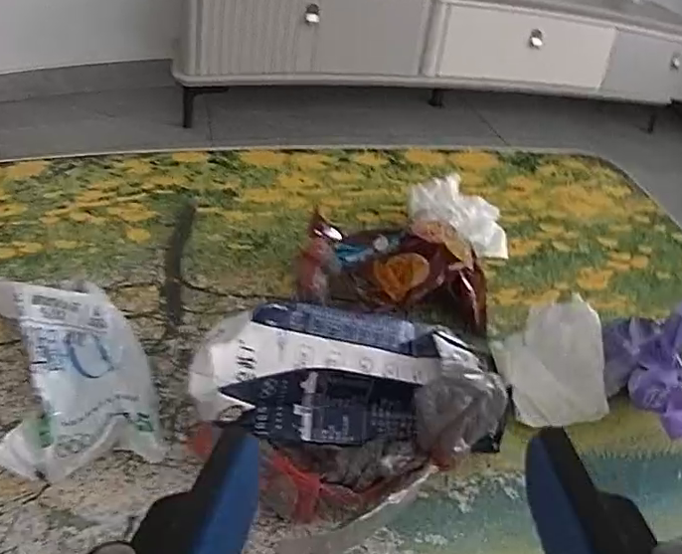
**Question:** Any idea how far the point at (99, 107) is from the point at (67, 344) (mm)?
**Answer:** 1526

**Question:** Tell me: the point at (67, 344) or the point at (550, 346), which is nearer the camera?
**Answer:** point at (67, 344)

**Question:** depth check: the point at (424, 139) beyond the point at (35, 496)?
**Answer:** yes

